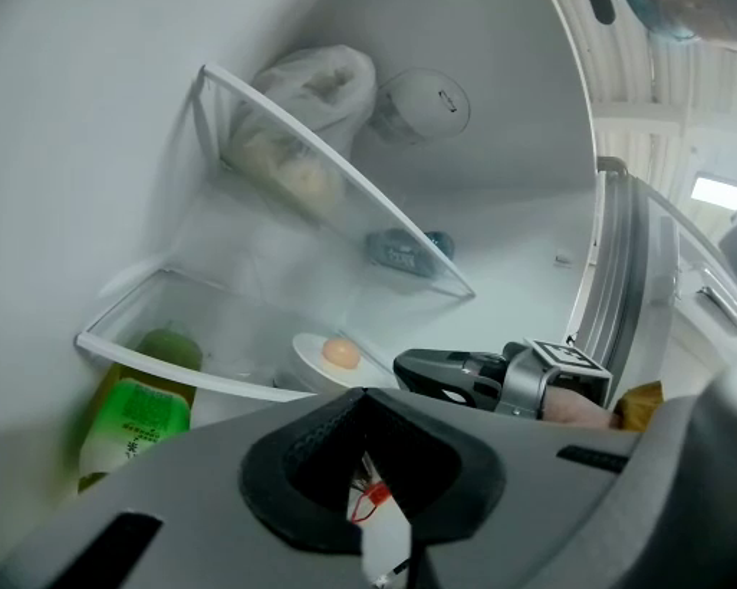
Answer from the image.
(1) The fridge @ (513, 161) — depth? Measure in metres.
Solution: approx. 0.270 metres
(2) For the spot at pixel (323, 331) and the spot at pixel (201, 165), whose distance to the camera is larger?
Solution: the spot at pixel (323, 331)
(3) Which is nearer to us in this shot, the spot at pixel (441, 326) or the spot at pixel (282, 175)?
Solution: the spot at pixel (282, 175)
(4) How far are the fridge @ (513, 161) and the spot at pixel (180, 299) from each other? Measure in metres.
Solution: approx. 0.606 metres
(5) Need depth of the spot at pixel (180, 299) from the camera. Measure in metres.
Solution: approx. 0.314 metres
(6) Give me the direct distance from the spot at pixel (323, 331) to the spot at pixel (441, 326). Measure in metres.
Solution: approx. 0.281 metres
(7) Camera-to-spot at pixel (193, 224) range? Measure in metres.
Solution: approx. 0.297 metres
